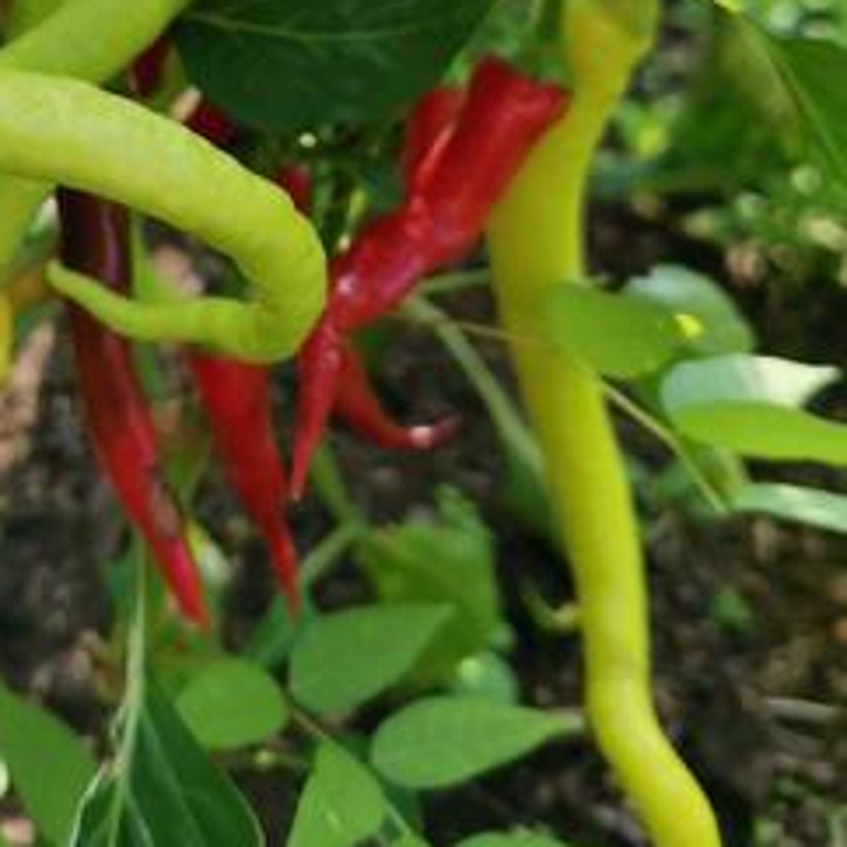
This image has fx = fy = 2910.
**What's the range from the camera to the red chili pepper located at column 124, row 400, in millimetres? Just the number.**
607

**Where along the depth axis is the green chili pepper located at column 1, row 201, counting from the camera, in millimetres? Just the number.**
544

**I need to know which is nearer the camera, pixel column 68, row 54 or the glossy red pepper located at column 421, row 225.**
pixel column 68, row 54

**How much more distant from the viewpoint is pixel column 533, row 656 than pixel column 225, row 390, in millimetres? Just the number.**
145

